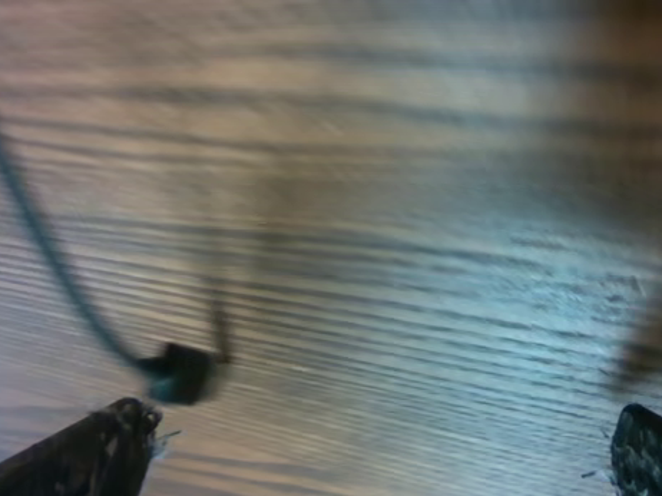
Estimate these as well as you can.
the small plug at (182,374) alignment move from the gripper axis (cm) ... 6.9 left, 2.9 down
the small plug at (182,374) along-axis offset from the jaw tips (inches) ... 2.0
